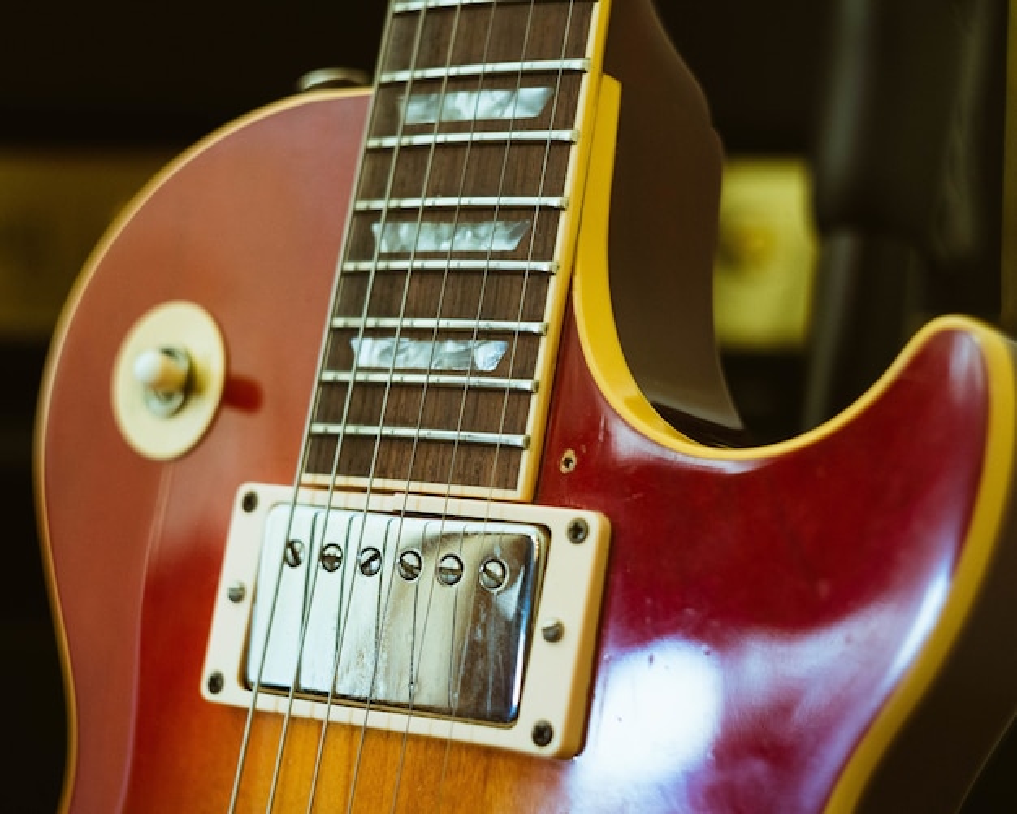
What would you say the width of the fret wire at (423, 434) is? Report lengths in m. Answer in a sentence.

To fit around the fret wire at (423, 434), the fingers should spread 0.003 meters.

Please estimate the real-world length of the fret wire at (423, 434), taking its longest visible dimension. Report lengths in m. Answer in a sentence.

The longest side of the fret wire at (423, 434) is approximately 0.053 meters.

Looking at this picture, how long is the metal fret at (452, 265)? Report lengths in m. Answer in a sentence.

The length of the metal fret at (452, 265) is about 0.052 meters.

